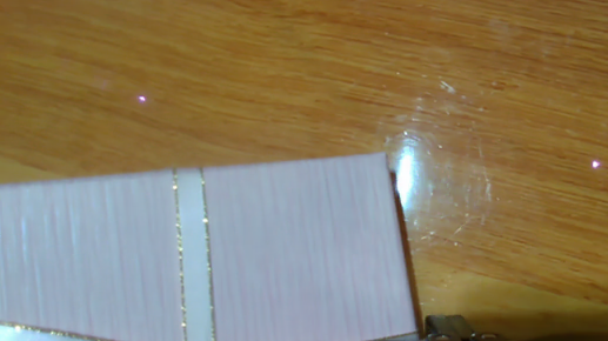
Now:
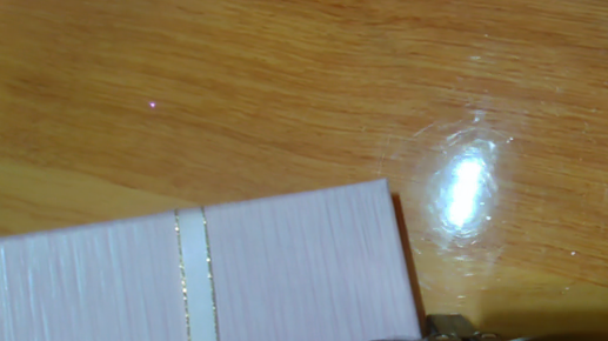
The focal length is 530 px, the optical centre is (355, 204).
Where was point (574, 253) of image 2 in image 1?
[457, 243]
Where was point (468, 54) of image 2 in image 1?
[369, 51]
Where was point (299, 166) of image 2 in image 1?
[205, 152]
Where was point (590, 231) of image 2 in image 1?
[474, 223]
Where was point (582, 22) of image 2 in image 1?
[475, 25]
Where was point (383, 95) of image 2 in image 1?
[288, 87]
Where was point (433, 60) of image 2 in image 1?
[336, 55]
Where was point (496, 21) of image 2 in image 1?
[396, 20]
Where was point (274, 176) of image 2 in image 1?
[180, 162]
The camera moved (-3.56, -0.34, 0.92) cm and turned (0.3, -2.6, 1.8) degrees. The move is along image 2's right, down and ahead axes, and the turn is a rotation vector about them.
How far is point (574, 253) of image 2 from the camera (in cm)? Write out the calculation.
In image 1: (457, 243)
Lens distortion: small
With the camera's turn undone = (457, 243) rotated by (-0.3, 2.6, -1.8) degrees = (483, 243)
Disparity in x = 483 - 574 = -91 px
Pixels from centre = 483 - 355 = 128 px
Depth = (focal length * move right - pixels from centre * move ahead) / disparity = (530 * (-3.56) - 128 * 0.92) / (-91) = (-1886.8 - 117.76) / (-91) = -2004.56 / (-91) = 22.0 cm
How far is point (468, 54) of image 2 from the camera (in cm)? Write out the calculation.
In image 1: (369, 51)
Lens distortion: small
With the camera's turn undone = (369, 51) rotated by (-0.3, 2.6, -1.8) degrees = (388, 53)
Disparity in x = 388 - 468 = -80 px
Pixels from centre = 388 - 355 = 33 px
Depth = (focal length * move right - pixels from centre * move ahead) / disparity = (530 * (-3.56) - 33 * 0.92) / (-80) = (-1886.8 - 30.36) / (-80) = -1917.16 / (-80) = 24.0 cm
